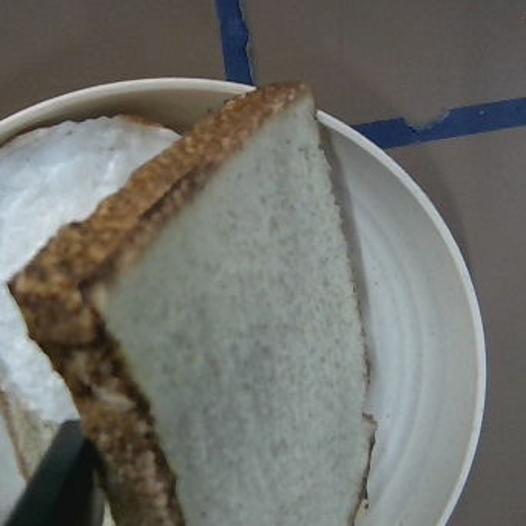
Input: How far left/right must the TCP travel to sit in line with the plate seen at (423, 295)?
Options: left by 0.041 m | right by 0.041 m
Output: right by 0.041 m
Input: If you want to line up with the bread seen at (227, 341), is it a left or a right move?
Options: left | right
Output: left
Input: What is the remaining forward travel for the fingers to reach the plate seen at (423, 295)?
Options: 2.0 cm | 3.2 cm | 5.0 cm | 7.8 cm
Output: 7.8 cm
